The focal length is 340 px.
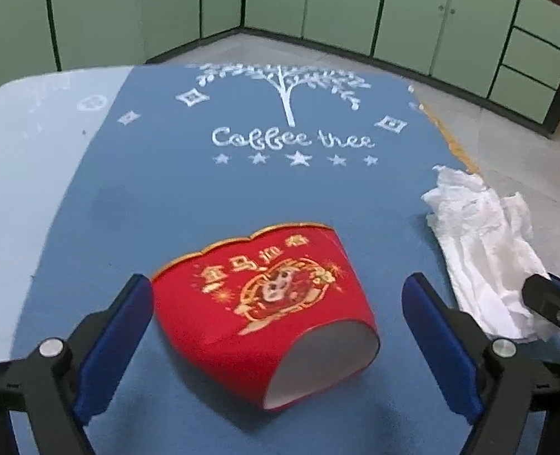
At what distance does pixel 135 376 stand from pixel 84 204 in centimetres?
12.3

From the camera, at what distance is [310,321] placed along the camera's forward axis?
4.16 inches

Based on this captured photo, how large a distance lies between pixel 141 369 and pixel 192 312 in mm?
42

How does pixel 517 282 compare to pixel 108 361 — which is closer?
pixel 108 361

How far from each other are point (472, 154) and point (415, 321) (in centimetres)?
143.4

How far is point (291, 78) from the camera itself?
0.34m

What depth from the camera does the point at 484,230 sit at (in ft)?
0.57

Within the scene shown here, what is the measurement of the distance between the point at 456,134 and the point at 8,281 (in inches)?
63.53

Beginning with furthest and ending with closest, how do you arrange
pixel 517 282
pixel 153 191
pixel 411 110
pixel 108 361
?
1. pixel 411 110
2. pixel 153 191
3. pixel 517 282
4. pixel 108 361

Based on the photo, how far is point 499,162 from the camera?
4.100 ft

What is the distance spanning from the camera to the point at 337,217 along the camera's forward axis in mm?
213

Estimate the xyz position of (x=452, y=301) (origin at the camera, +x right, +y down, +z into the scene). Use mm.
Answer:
(97, 44, 172)

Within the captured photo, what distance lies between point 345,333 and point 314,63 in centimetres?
194.4

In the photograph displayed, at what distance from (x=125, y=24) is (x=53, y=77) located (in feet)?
4.28

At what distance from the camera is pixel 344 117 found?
30.2 cm

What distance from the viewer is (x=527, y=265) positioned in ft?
0.51

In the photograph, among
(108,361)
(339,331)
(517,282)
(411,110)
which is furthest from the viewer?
(411,110)

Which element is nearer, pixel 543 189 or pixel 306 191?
pixel 306 191

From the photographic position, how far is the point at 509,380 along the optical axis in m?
0.06

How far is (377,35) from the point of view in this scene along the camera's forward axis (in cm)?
169.1

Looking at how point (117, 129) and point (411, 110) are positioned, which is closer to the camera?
point (117, 129)

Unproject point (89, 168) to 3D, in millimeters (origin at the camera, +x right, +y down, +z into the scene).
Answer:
(-142, -41, 225)

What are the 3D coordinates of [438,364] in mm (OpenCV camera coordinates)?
(44, 40, 84)
